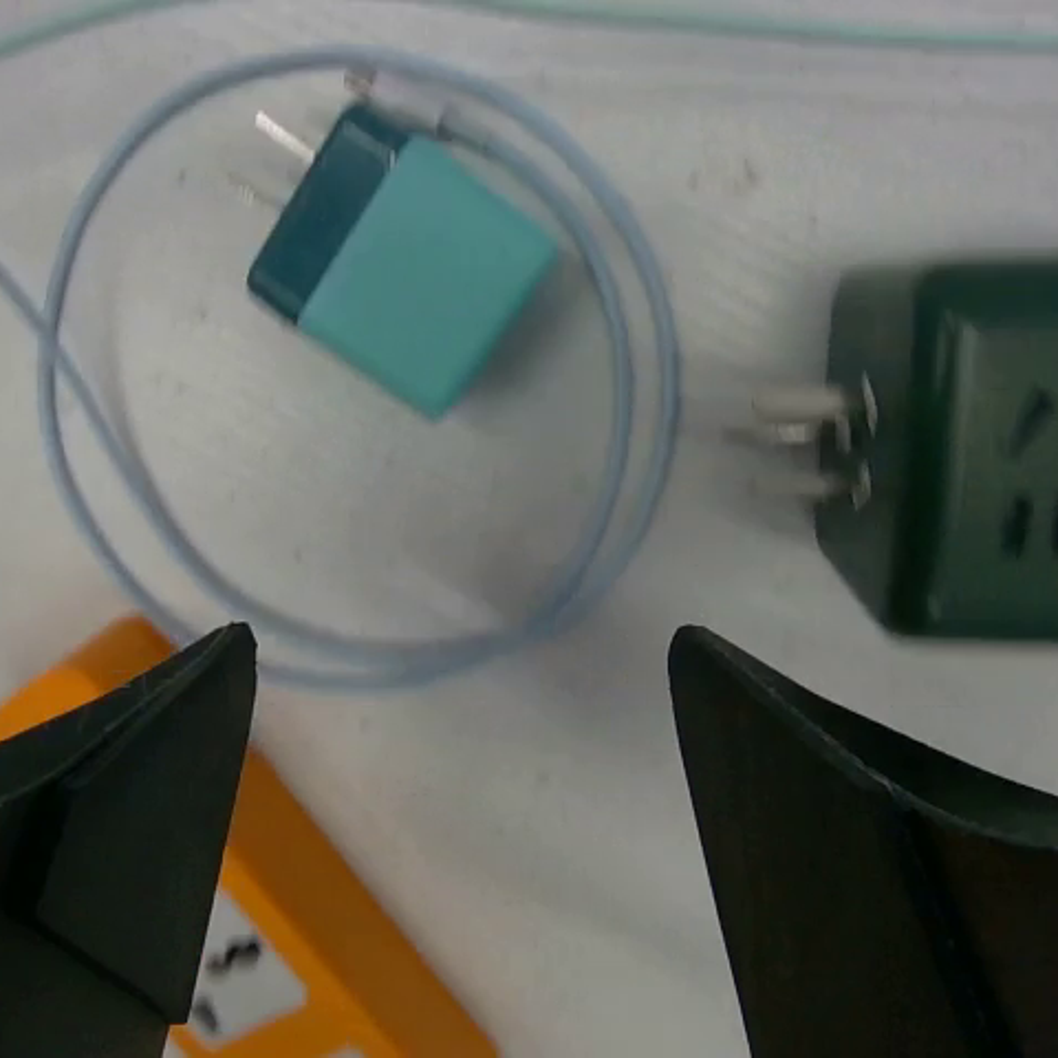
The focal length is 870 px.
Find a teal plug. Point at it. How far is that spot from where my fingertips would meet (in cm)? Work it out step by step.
Where the fingertips would meet: pixel (461, 647), depth ≈ 14.9 cm
Teal plug: pixel (395, 258), depth ≈ 15.3 cm
Ahead = object depth - fingertip depth = 15.3 - 14.9 = 0.4 cm
Right of the fingertips ≈ -1.2 cm
Down from the fingertips ≈ -6.8 cm
Total distance = √(ahead² + right² + down²) = √(0.4² + (-1.2)² + (-6.8)²) = 6.9 cm
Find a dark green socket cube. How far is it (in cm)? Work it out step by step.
Pixel: (1003, 519)
Opposite edges: (986, 263), (986, 635)
Size in pixels = 635 - 263 = 372 px
Actual size ≈ 5.2 cm
Distance = focal length × actual size / size in pixels = 870 × 5.2 / 372 = 12.2 cm
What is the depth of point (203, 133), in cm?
17.6
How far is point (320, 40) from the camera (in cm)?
16.8
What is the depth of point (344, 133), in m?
0.15
